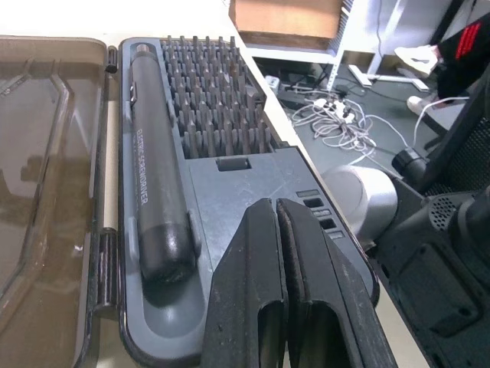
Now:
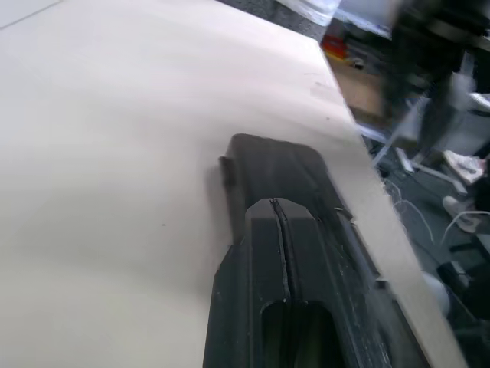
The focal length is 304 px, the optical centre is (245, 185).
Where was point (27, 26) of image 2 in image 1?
out of view
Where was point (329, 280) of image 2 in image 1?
on the gripper
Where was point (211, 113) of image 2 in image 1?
out of view
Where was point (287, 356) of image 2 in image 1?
on the gripper
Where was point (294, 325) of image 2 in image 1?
on the gripper
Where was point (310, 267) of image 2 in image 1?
on the gripper
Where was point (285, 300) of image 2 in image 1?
on the gripper
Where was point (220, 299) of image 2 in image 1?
on the gripper
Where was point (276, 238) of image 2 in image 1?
on the gripper
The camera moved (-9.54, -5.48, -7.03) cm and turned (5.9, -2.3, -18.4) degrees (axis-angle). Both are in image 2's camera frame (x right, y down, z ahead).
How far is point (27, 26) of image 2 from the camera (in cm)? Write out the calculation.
Same point in image 1: out of view, so can't triangulate
Estimated depth ~ 27.8 cm
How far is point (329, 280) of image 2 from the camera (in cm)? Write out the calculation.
Same point in image 1: it moves with the camera, so can't triangulate
Estimated depth ~ 6.1 cm
